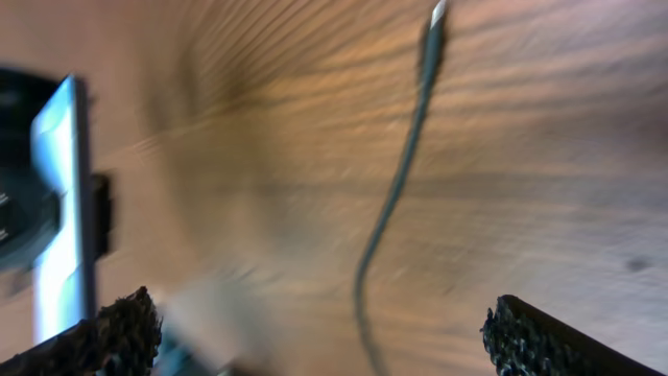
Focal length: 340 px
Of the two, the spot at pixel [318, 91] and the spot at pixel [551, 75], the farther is the spot at pixel [318, 91].
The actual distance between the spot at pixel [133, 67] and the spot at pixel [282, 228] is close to 0.290 m.
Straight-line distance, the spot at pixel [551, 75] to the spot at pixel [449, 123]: 0.043 m.
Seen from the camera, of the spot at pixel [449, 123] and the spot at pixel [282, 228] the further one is the spot at pixel [282, 228].
